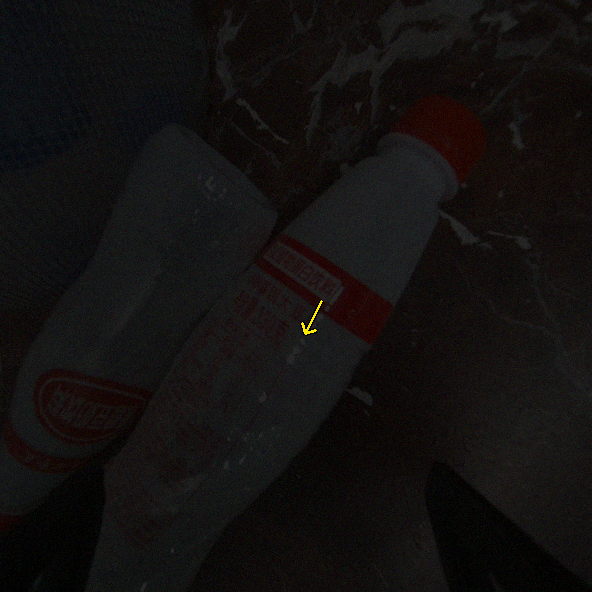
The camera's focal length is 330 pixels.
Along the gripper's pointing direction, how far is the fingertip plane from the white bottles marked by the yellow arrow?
20mm.
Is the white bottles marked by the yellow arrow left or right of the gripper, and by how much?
13mm right.
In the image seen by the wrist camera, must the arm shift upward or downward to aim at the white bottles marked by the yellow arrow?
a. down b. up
b
